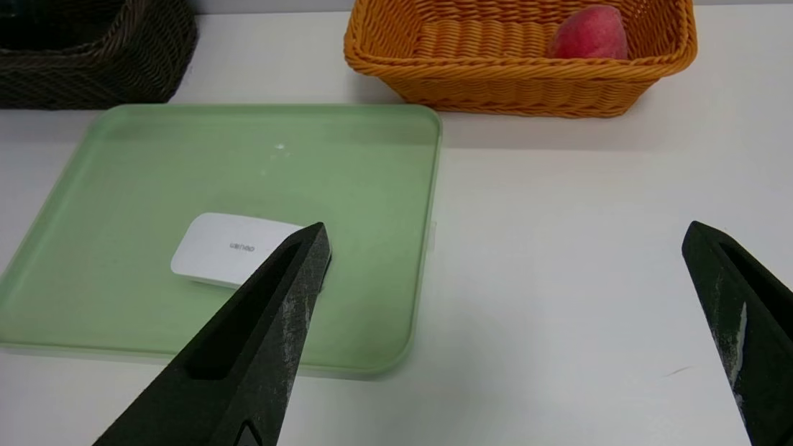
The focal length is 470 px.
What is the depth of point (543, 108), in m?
0.445
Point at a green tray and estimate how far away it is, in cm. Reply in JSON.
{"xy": [108, 175], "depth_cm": 47.1}
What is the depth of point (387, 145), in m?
0.456
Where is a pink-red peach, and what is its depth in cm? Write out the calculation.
Pixel: (587, 34)
Endpoints: (557, 31), (626, 32)
Apparent span = sqrt((626 - 557)**2 + (32 - 31)**2) = 69 px
Physical span ~ 5.7 cm
Distance from the camera = focal length * physical span / apparent span = 470 * 5.7 / 69 = 38.8 cm
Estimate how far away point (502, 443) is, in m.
0.327
